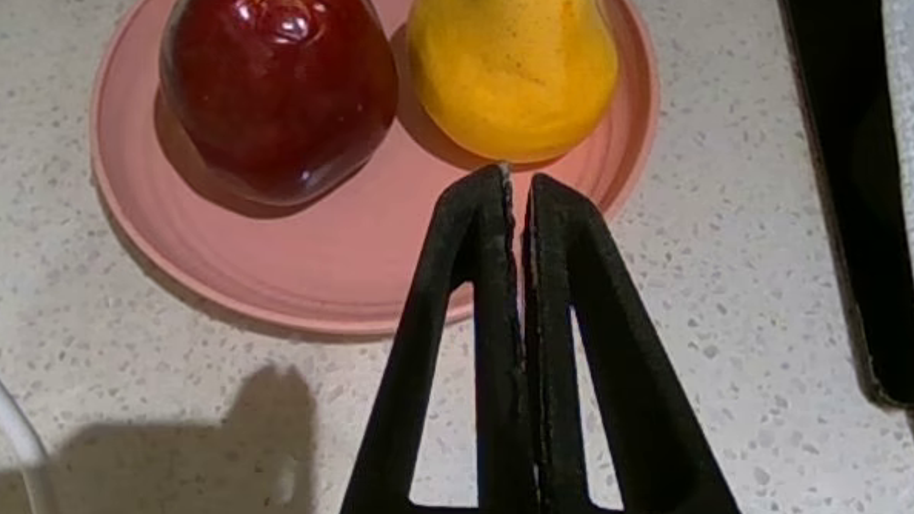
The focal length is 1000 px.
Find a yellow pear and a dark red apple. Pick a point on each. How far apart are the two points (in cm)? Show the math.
Yellow pear: pixel (510, 28), depth ≈ 29.3 cm
Dark red apple: pixel (277, 74), depth ≈ 28.1 cm
Difference in the image plane ≈ 6.8 cm
Depth difference = 29.3 - 28.1 = 1.2 cm
Straight-line distance = √(difference in the image plane² + depth difference²) = √(6.8² + 1.2²) = 6.9 cm
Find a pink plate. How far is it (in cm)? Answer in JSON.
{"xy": [305, 271], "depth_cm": 32.6}
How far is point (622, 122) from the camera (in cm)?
35.0
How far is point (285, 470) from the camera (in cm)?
29.7
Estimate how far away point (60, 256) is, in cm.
34.0
